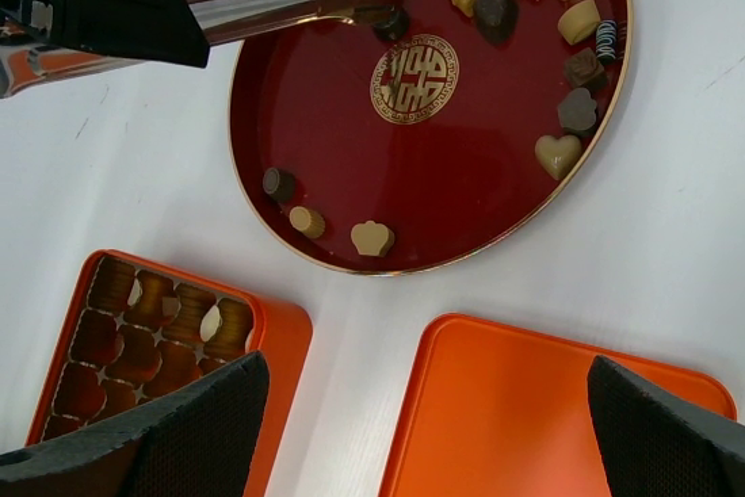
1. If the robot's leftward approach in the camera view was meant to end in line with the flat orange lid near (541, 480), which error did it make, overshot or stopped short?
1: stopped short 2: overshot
2
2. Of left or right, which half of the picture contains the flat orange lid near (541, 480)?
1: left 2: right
2
